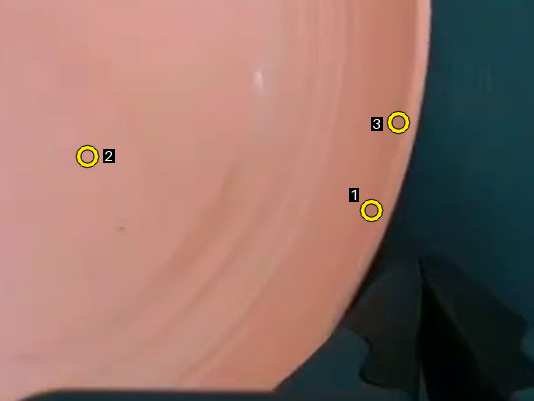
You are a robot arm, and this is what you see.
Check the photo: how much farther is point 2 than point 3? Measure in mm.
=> 35
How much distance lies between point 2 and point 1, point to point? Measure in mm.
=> 76
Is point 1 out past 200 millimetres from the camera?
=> no
